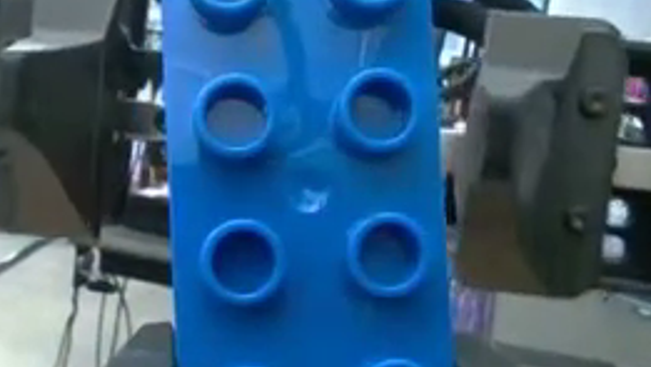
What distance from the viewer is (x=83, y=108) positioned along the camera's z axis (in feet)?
0.528

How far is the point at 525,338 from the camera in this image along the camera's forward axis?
3.966ft

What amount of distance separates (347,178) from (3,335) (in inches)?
122.76

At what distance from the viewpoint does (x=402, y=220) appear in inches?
3.41

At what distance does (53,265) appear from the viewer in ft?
12.145

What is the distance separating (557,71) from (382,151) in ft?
0.320

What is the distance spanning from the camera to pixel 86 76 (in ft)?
0.530

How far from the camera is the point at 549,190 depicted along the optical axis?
0.172m

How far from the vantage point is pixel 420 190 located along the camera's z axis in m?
0.089

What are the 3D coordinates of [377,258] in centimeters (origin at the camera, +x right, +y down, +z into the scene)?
(0.5, 0.8, 8.8)

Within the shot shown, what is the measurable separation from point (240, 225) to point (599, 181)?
115 millimetres

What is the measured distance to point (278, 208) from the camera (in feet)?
0.285

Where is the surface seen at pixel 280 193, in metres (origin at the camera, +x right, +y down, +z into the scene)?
(-0.005, 0.001, 0.087)

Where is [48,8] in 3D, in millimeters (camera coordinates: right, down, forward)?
(-63, -39, 179)

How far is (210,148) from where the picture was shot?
8.5cm
